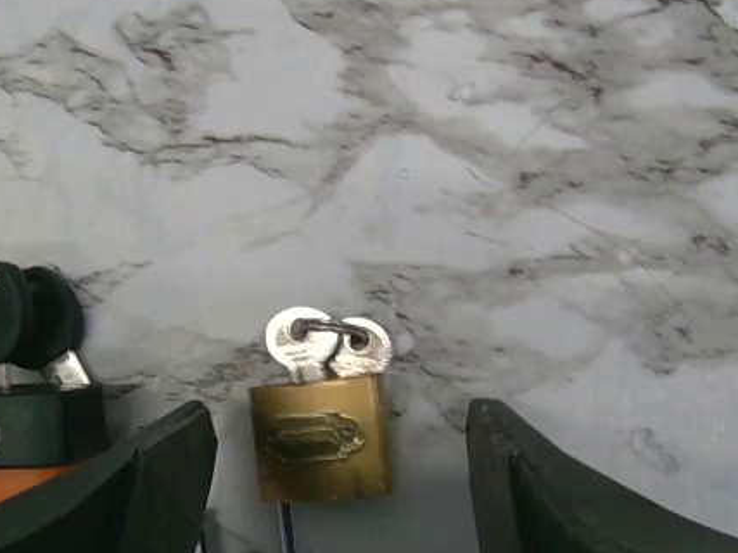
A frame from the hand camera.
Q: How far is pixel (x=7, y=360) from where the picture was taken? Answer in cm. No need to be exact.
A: About 15cm
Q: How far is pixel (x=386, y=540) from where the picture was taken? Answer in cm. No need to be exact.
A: About 15cm
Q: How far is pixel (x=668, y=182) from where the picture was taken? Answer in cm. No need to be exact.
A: About 16cm
